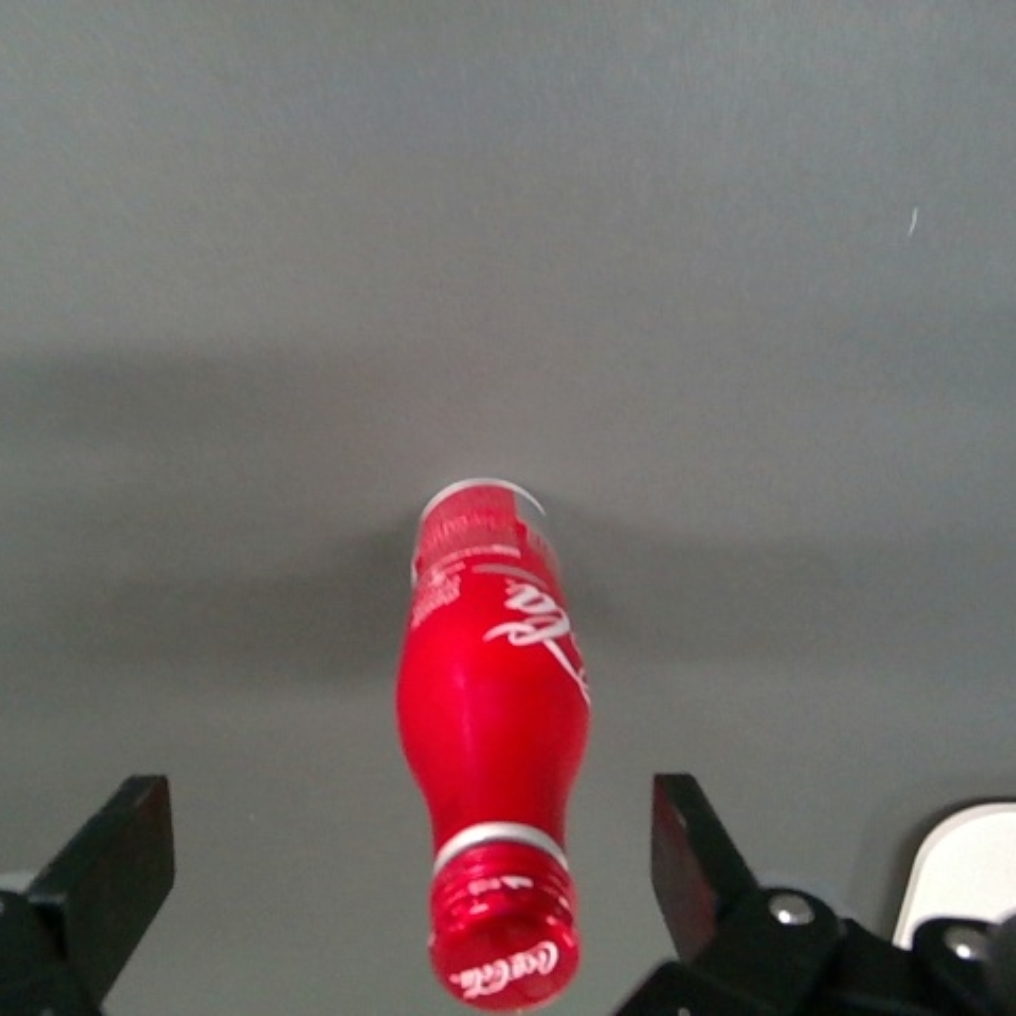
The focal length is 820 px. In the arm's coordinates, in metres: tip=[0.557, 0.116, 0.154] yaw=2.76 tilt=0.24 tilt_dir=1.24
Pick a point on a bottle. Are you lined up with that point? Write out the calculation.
Bottle: at (494, 699)
Going straight down, the gripper lands at: (410, 681)
Offset right in the picture: about 0.018 m
Offset up in the picture: about 0.005 m (measured in the arm's xy plane; from this camera angle, the point appears below the landing spot)
Picture right, in the arm's axes = (cos(yaw), sin(yaw)) = (cos(2.76), sin(2.76)) = (-0.928, 0.372)
Picture up, in the arm's axes = (-sin(yaw), cos(yaw)) = (-0.372, -0.928)
Move = offset right * picture right + offset up * picture up = 0.018 * (-0.928, 0.372) + 0.005 * (-0.372, -0.928) = (-0.019, 0.002) m
Goal = tip + move = (0.557, 0.116) + (-0.019, 0.002) = (0.538, 0.118) m
Distance to move = sqrt((-0.019)^2 + 0.002^2) = 0.019 m
Lined up (within 0.02 m)? 0.019 < 0.02, so yes
